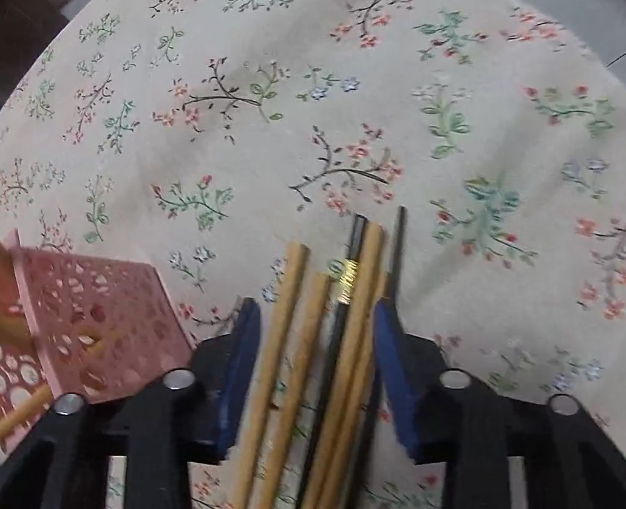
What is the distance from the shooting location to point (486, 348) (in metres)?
0.16

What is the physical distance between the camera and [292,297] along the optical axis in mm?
182

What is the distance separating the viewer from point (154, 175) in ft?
0.69

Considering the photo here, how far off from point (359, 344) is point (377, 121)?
0.11m

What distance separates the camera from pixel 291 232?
0.617ft

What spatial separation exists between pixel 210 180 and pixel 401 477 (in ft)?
0.62

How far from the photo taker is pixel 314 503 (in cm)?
16.8

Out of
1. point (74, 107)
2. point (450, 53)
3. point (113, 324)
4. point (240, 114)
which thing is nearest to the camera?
point (113, 324)

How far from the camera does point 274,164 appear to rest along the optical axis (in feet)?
0.64

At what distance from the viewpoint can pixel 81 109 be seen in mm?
236

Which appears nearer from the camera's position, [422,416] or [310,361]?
[422,416]

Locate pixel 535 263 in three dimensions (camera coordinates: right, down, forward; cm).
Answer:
(10.5, 0.6, 15.6)

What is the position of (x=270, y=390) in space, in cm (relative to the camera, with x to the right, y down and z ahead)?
(-2.1, 6.9, 18.1)

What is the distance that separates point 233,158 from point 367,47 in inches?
3.92

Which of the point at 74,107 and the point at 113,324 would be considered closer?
the point at 113,324

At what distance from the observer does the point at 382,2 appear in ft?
0.62

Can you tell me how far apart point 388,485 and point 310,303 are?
0.340 ft

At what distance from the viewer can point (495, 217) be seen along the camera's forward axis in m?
0.16

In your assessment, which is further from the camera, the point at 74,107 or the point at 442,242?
the point at 74,107

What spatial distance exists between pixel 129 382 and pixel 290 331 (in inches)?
3.20

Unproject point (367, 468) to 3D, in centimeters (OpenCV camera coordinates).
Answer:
(2.7, 10.9, 16.6)

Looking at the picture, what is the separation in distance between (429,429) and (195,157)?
0.19m

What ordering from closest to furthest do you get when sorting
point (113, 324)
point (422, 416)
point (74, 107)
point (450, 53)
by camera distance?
point (422, 416)
point (113, 324)
point (450, 53)
point (74, 107)
